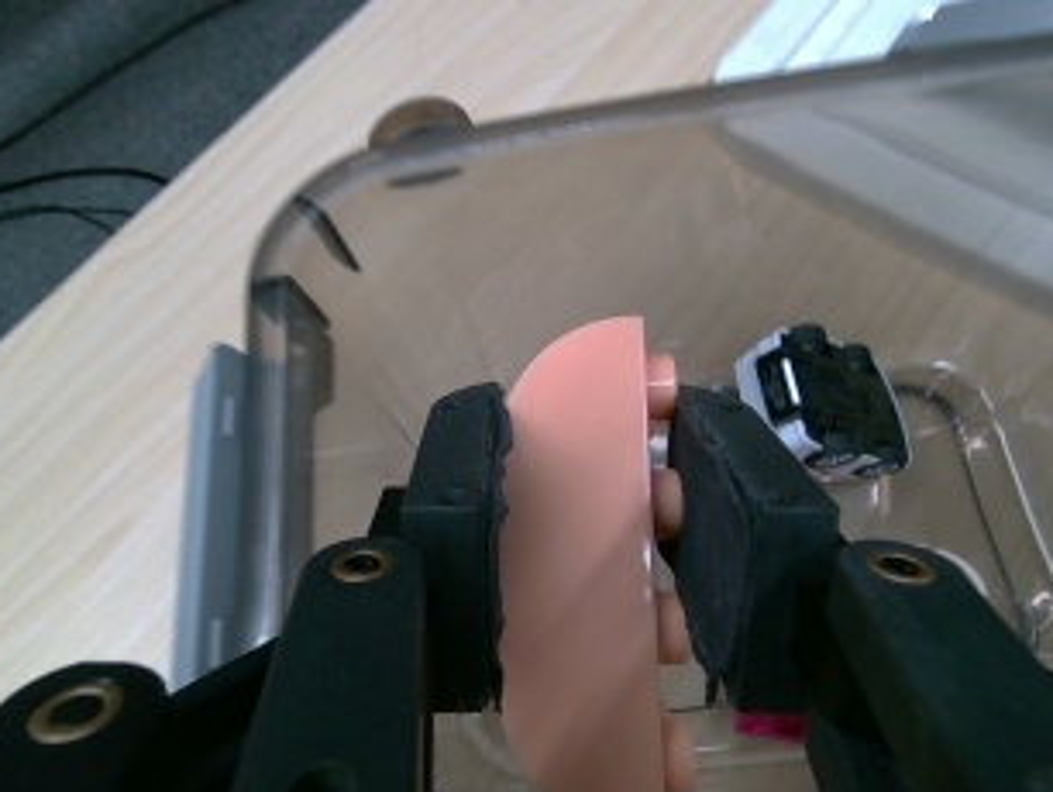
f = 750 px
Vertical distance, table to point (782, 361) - 2.3 inches
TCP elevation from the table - 6.1 inches
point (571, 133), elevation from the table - 5.0 inches
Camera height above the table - 10.3 inches
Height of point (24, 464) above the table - 0.0 inches
